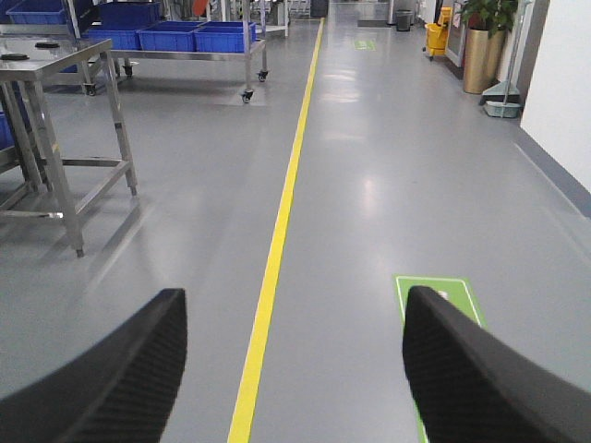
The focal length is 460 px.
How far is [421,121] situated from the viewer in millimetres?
3527

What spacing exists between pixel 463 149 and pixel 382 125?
0.664 meters

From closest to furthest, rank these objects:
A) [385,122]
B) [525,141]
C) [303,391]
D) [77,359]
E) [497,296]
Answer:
[77,359], [303,391], [497,296], [525,141], [385,122]

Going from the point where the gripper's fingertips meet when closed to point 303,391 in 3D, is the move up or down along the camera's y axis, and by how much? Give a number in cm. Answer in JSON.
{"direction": "down", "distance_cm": 51.7}

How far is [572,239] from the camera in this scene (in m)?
2.090

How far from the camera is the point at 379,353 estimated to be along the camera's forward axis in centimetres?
148.6

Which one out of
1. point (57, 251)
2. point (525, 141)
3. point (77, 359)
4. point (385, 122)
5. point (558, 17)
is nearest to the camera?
point (77, 359)

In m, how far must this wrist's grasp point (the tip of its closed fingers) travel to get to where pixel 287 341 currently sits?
1.468

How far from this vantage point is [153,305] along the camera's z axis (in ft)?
0.346

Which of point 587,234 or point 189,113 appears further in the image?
point 189,113

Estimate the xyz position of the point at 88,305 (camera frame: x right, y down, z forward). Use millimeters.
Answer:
(-754, 364, 1683)

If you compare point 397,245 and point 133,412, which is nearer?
point 133,412

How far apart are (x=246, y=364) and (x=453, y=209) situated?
1384 millimetres

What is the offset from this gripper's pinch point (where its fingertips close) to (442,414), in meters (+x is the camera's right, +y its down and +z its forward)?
(0.031, 0.013, -0.024)

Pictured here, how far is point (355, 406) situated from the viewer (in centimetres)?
130.9

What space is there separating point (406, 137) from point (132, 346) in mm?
3291

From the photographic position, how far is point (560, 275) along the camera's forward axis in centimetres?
185.6

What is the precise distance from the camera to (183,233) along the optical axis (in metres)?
2.107

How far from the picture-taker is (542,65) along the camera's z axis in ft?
9.169

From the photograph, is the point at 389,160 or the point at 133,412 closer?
the point at 133,412

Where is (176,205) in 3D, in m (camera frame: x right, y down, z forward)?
(-0.604, -0.006, 2.352)

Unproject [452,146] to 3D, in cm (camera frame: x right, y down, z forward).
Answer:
(105.9, -40.6, 307.9)

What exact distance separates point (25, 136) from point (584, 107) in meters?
2.837

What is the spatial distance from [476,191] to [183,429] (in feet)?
6.342

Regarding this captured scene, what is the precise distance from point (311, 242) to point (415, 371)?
1.942m

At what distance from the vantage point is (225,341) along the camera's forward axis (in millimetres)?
1526

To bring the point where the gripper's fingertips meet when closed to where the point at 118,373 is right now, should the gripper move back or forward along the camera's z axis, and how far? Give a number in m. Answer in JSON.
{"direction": "back", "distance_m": 0.043}
